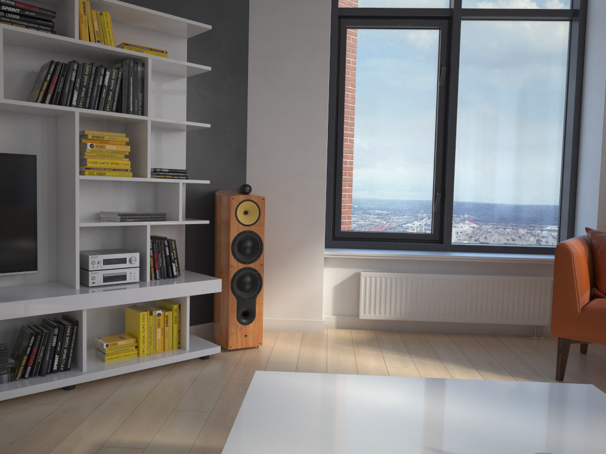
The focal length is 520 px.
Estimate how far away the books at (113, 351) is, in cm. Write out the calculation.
Edge pixels: (95, 350), (137, 348)
True span ≈ 23.8 cm
Apparent span = √((137 − 95)² + (350 − 348)²) = 42 px
Depth = focal length × true span ÷ apparent span = 520 × 23.8 ÷ 42 = 294.7 cm
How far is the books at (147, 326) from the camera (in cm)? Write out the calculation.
Edge pixels: (136, 304), (149, 353)
True span ≈ 30.2 cm
Apparent span = √((149 − 136)² + (353 − 304)²) = 51 px
Depth = focal length × true span ÷ apparent span = 520 × 30.2 ÷ 51 = 307.9 cm
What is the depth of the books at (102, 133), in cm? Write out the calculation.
Edge pixels: (79, 132), (125, 134)
True span ≈ 26.7 cm
Apparent span = √((125 − 79)² + (134 − 132)²) = 46 px
Depth = focal length × true span ÷ apparent span = 520 × 26.7 ÷ 46 = 301.8 cm
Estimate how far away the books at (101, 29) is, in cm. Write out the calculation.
Edge pixels: (98, 10), (104, 44)
True span ≈ 18.4 cm
Apparent span = √((104 − 98)² + (44 − 10)²) = 35 px
Depth = focal length × true span ÷ apparent span = 520 × 18.4 ÷ 35 = 273.4 cm
